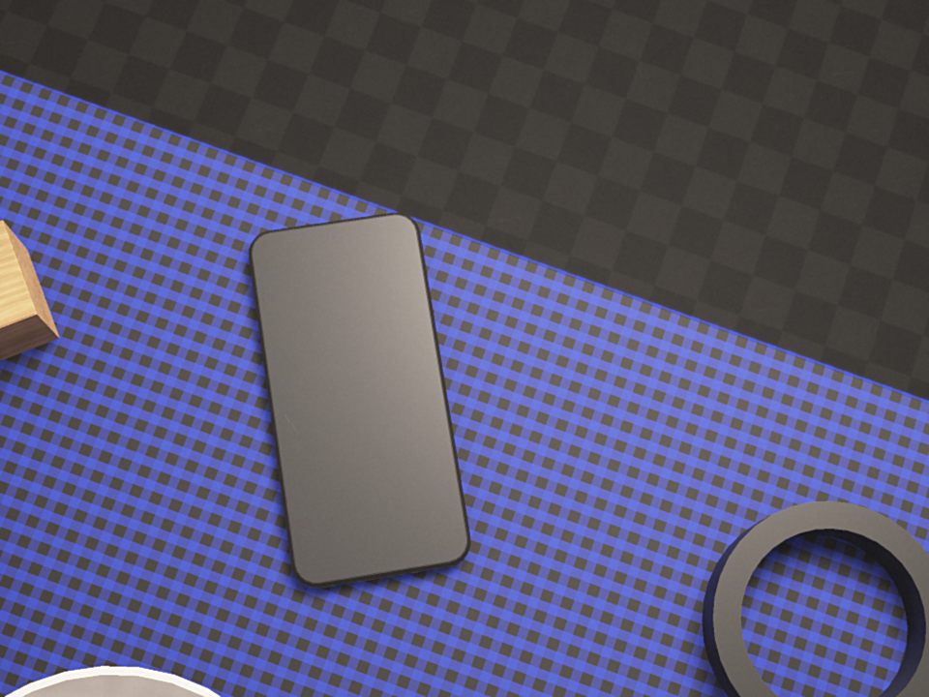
> Tell me how far into the scene the phone @ (358, 401) sits, measured from the camera. (Unit: m)
0.648
> Report the depth value at the point at (660, 640). (Unit: m)
0.638
> Straight-line distance, the point at (388, 326) to the phone @ (358, 401)? (Unit: m)
0.035
> Measure the straight-line distance from the point at (320, 556) to the point at (376, 386). (Unit: m)
0.075
> Distance of the point at (376, 386) from the lens? (Unit: m)
0.649
> Less than 0.39 metres from the camera: is that where the point at (28, 326) is? Return a boolean.
False
> Need depth of the point at (320, 556) from the camera. (Unit: m)
0.632
